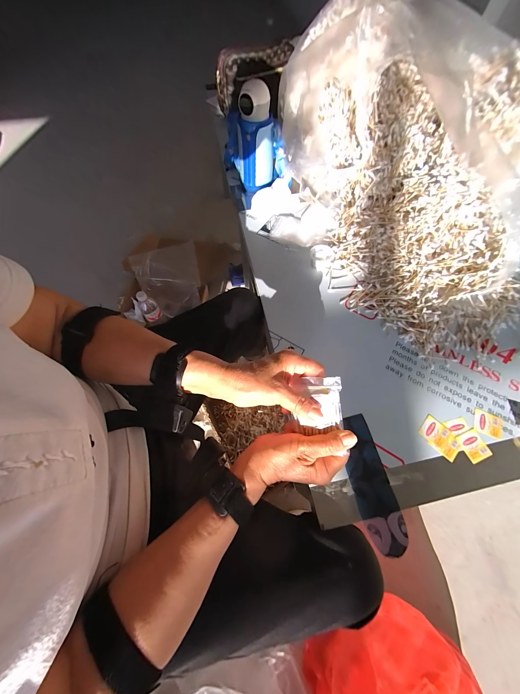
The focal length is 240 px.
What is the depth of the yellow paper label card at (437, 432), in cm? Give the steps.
Endpoints: (424, 420), (454, 446)
Actual size ≈ 6.8 cm
Size in pixels = sqrt((454 - 424)^2 + (446 - 420)^2) = 40 px
Distance = focal length * actual size / size in pixels = 240 * 6.8 / 40 = 40.8 cm
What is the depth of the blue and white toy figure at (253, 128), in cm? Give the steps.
Endpoints: (254, 78), (254, 192)
Actual size ≈ 28.8 cm
Size in pixels = 192 - 78 = 114 px
Distance = focal length * actual size / size in pixels = 240 * 28.8 / 114 = 60.6 cm
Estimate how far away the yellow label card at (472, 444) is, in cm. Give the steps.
Endpoints: (463, 432), (483, 460)
Actual size ≈ 5.7 cm
Size in pixels = sqrt((483 - 463)^2 + (460 - 432)^2) = 34 px
Distance = focal length * actual size / size in pixels = 240 * 5.7 / 34 = 40.2 cm
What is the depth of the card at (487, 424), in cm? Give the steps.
Endpoints: (473, 418), (503, 431)
Actual size ≈ 5.6 cm
Size in pixels = sqrt((503 - 473)^2 + (431 - 418)^2) = 33 px
Distance = focal length * actual size / size in pixels = 240 * 5.6 / 33 = 40.7 cm
